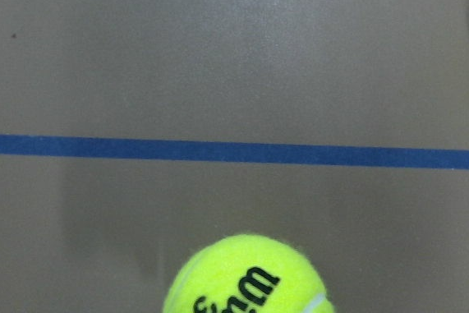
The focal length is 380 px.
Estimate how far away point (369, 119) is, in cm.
20.0
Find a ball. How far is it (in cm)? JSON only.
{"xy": [245, 273], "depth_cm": 13.1}
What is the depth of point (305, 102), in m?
0.200
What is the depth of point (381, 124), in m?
0.200
